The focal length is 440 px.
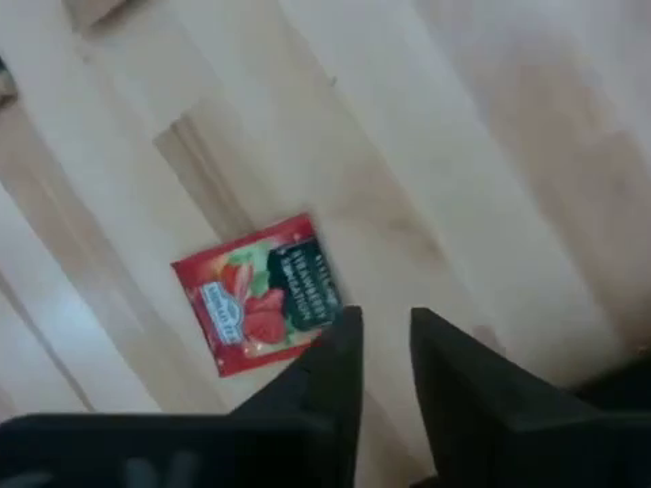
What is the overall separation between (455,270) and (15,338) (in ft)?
0.821

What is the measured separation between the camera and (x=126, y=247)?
0.231 meters

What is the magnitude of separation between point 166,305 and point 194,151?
0.266 ft

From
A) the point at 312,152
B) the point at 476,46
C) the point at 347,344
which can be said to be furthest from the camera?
the point at 312,152

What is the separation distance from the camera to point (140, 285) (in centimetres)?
23.3

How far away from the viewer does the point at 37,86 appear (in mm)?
226

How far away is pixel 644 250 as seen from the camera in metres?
0.172

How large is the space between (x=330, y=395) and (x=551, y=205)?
15.2 cm

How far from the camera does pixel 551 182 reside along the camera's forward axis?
17.6 centimetres

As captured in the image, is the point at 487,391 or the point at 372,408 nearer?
the point at 487,391

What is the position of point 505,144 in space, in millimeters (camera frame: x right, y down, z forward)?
(74, -41, 178)

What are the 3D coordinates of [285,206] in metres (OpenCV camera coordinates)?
(-0.018, -0.017, 0.206)

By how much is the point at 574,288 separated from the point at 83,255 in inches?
9.48

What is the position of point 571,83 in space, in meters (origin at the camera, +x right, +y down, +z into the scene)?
(0.096, -0.063, 0.168)

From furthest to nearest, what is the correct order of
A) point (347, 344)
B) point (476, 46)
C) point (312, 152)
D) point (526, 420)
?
point (312, 152)
point (476, 46)
point (347, 344)
point (526, 420)

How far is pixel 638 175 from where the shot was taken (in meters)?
0.168

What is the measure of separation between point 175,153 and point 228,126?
0.030 metres

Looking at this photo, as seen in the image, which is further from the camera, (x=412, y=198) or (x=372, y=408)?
(x=372, y=408)

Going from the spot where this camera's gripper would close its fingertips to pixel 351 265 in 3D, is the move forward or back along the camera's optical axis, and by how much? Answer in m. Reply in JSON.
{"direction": "forward", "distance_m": 0.095}

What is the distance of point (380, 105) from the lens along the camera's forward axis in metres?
0.187

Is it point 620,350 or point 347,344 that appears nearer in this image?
point 347,344

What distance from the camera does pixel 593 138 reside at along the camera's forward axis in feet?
0.555

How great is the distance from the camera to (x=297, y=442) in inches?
1.41

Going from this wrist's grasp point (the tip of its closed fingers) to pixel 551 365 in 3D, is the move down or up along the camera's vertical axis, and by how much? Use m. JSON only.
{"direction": "down", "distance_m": 0.034}

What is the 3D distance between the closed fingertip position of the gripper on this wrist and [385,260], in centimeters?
9.2

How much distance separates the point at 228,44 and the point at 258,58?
0.051ft

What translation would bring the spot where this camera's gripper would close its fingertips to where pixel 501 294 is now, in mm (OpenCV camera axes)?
(61, 3, 81)
